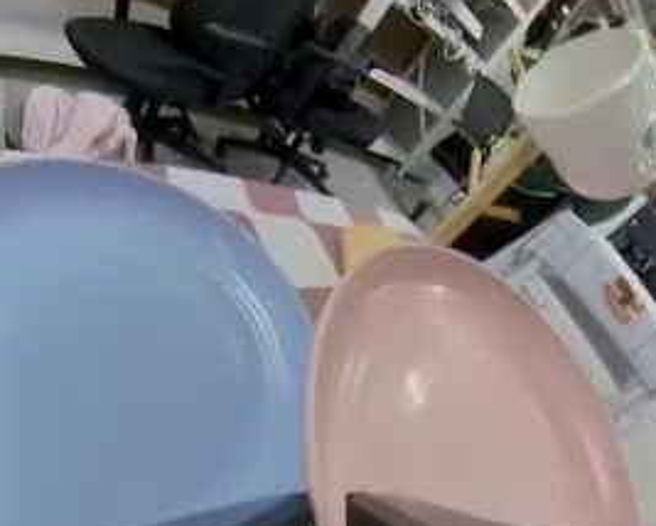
How far is the spot at (438, 124) from me, looking through this camera in inches? Return JSON.
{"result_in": 101}

How far away does the spot at (615, 74) sit from the point where this was shot in inches? Return JSON.
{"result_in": 7}

Estimate how far the spot at (423, 465) lies from the spot at (47, 119) in the physical scene. Use inches. Return JSON.
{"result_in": 47}

what is distance of the spot at (47, 119) to the camera
Use inches. Return JSON.
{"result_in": 34}

The spot at (423, 465) and the spot at (600, 367): how much farther off is the second one in inches? Return JSON.
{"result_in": 31}

Which one is more in the foreground, the spot at (421, 102) or the spot at (264, 237)? Return JSON.
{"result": "spot at (264, 237)"}

What distance is there between the spot at (264, 237) and the spot at (438, 124) in inches? Return JSON.
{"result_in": 102}

